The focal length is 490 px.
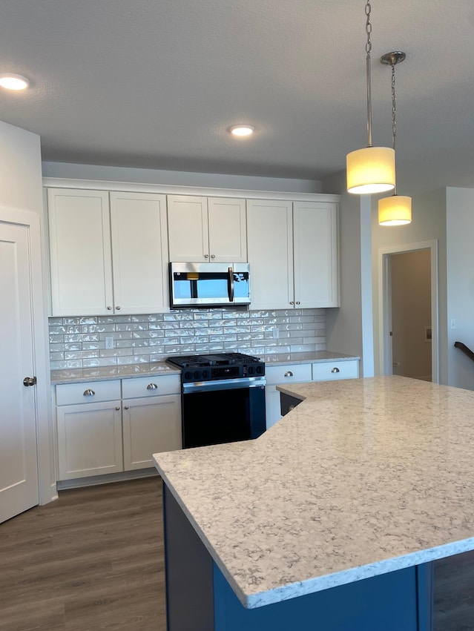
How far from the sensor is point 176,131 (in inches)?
133

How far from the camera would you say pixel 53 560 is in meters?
2.72

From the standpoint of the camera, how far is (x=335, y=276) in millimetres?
4675

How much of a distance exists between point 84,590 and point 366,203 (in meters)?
3.62

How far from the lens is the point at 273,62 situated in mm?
2430

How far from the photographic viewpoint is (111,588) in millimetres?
2438

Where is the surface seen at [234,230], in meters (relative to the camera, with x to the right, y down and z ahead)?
(-0.03, -0.75, 4.30)

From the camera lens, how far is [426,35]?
2224 mm

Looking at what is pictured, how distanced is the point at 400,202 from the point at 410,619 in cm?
187

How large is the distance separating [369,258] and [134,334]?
87.8 inches

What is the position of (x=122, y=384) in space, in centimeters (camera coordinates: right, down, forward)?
(-88, 53, 377)

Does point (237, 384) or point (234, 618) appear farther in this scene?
point (237, 384)

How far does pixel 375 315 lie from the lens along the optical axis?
668cm

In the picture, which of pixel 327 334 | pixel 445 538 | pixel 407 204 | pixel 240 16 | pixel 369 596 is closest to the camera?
pixel 445 538

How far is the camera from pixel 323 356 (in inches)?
180

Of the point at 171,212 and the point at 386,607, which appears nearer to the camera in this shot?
the point at 386,607

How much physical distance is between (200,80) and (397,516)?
7.67ft

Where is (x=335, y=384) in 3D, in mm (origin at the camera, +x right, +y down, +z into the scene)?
(596, 416, 2935)

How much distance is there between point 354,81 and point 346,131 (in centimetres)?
80

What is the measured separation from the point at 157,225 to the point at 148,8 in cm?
217

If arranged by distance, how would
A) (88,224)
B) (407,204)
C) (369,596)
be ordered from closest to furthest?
(369,596) < (407,204) < (88,224)

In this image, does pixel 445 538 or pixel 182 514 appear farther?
pixel 182 514

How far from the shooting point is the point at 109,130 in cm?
334
